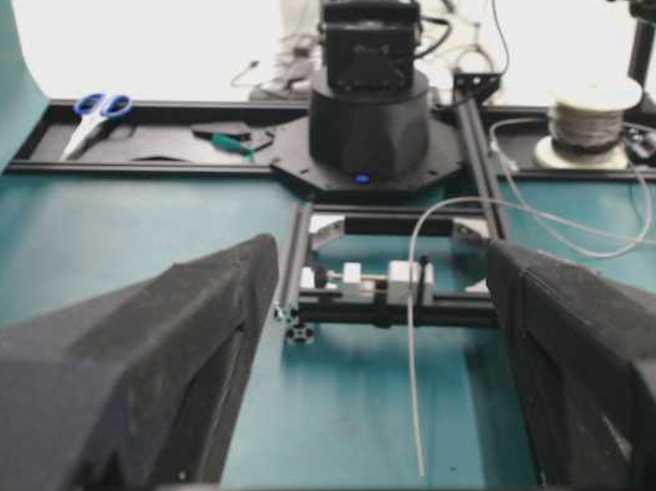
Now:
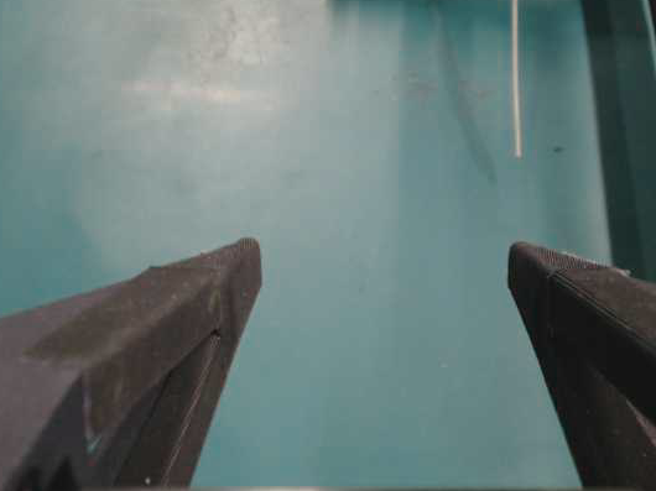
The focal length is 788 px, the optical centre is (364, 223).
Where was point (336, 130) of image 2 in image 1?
[288, 464]
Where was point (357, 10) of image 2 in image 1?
[302, 373]
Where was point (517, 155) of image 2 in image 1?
[422, 475]
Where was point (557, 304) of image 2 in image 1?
on the gripper
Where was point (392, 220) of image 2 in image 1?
out of view
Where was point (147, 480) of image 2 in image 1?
on the gripper
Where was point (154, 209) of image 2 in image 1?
out of view
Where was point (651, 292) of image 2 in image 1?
on the gripper
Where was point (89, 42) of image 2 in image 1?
hidden
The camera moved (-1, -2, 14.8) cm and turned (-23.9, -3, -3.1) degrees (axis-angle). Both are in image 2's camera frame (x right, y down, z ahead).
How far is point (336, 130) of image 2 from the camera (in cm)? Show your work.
Same point in image 1: (288, 464)
Lens distortion: small
Corrected for the turn = (288, 464) rotated by (23.9, 3, 3.1) degrees = (328, 124)
Parallax in x = 328 − 336 = -8 px, too small to triangulate
Depth by eye ≈ 35.5 cm
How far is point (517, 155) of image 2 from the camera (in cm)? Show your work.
Same point in image 1: (422, 475)
Lens distortion: small
Corrected for the turn = (422, 475) rotated by (23.9, 3, 3.1) degrees = (456, 142)
Parallax in x = 456 − 517 = -61 px
Pixels from centre = 456 − 364 = 92 px
Depth = (focal length × move right − pixels from centre × move ahead) / parallax = (788 × (-1) − 92 × 14.8) / (-61) = (-788 − 1361.6) / (-61) = -2149.6 / (-61) = 35.2 cm
